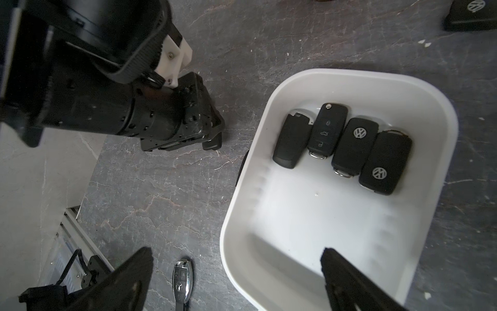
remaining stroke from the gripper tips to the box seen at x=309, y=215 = 10.7 centimetres
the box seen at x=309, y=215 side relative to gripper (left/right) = right
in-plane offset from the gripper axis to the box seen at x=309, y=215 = 9.0 centimetres right, 7.7 centimetres down
